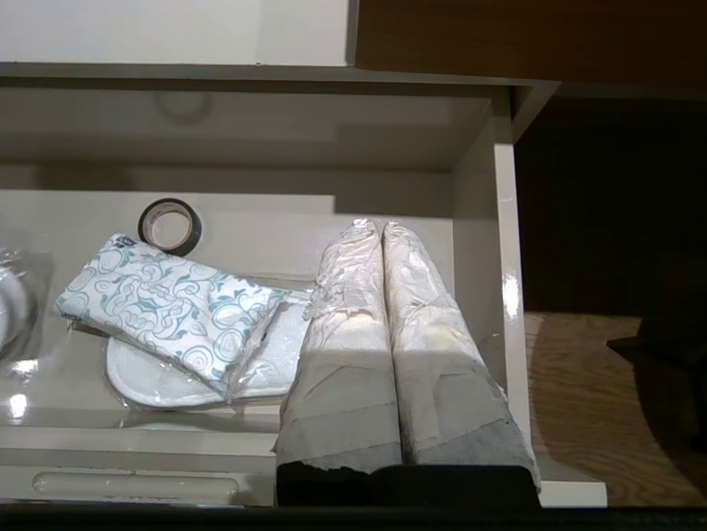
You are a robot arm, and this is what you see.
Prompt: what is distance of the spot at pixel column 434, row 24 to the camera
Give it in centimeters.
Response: 32.0cm

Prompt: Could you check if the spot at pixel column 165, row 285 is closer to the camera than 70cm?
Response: yes

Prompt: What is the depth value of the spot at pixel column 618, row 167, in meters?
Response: 1.046m

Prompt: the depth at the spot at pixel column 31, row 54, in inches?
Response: 13.0in

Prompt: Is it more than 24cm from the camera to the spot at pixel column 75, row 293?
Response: yes

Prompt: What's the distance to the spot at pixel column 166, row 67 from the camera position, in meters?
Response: 0.337m

